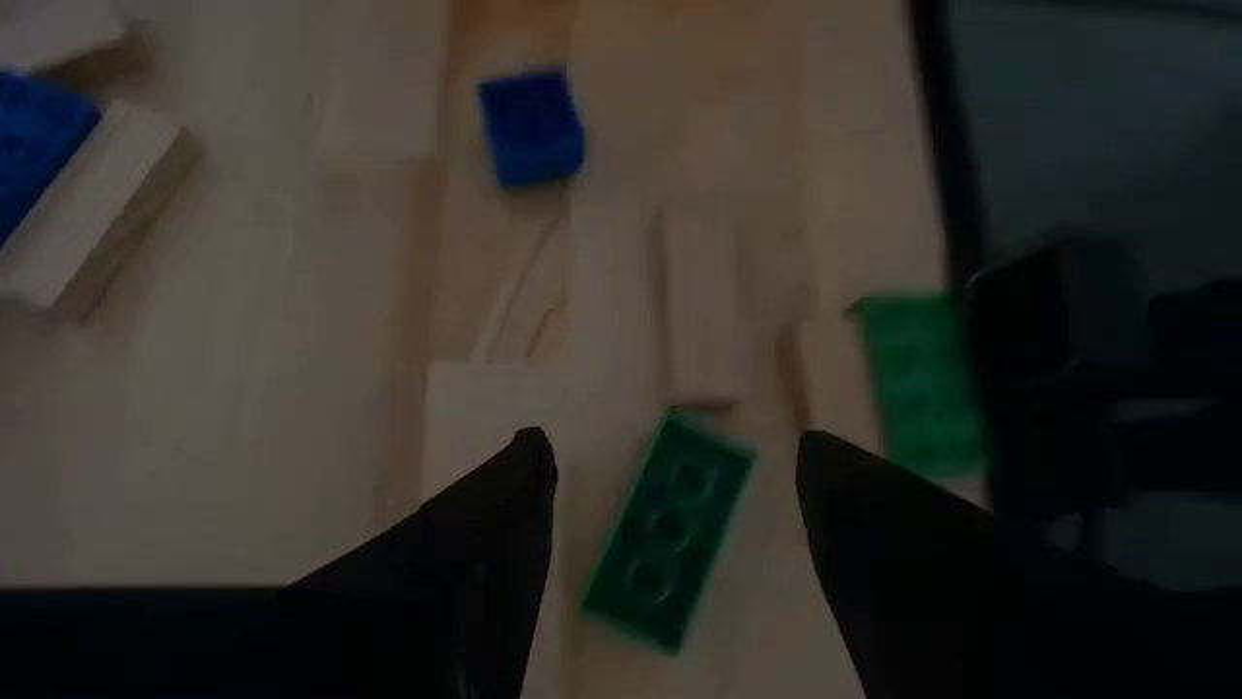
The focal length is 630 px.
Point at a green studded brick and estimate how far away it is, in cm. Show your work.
Pixel: (668, 534)
Edge pixels: (626, 632), (714, 431)
Apparent size = sqrt((714 - 626)^2 + (632 - 431)^2) = 219 px
Real size ≈ 6.3 cm
Depth = focal length * real size / apparent size = 630 * 6.3 / 219 = 18.1 cm
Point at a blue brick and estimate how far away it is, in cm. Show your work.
Pixel: (528, 127)
Edge pixels: (522, 74), (544, 181)
Apparent size = sqrt((544 - 522)^2 + (181 - 74)^2) = 109 px
Real size ≈ 3.8 cm
Depth = focal length * real size / apparent size = 630 * 3.8 / 109 = 22.0 cm
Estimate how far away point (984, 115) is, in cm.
26.9
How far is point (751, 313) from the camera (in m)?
0.230
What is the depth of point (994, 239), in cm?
25.1
